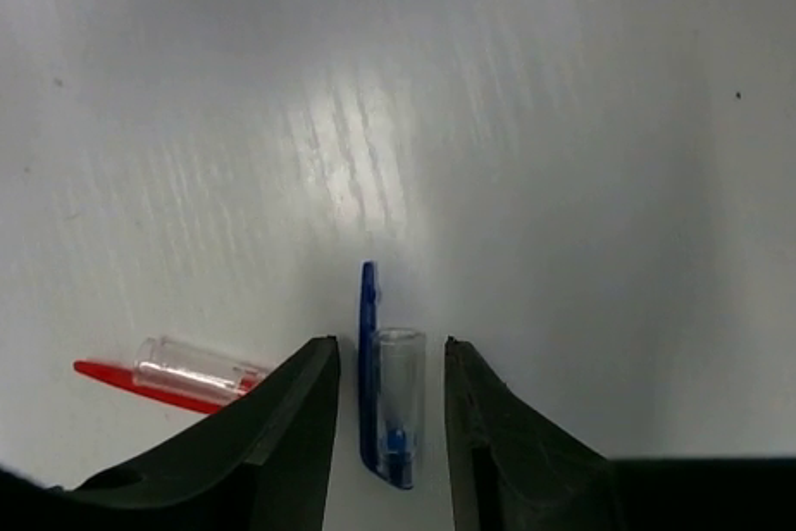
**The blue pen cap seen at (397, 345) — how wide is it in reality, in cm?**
1.1 cm

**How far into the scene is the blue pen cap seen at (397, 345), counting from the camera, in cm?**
15.1 cm

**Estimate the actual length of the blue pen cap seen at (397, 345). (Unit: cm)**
3.7 cm

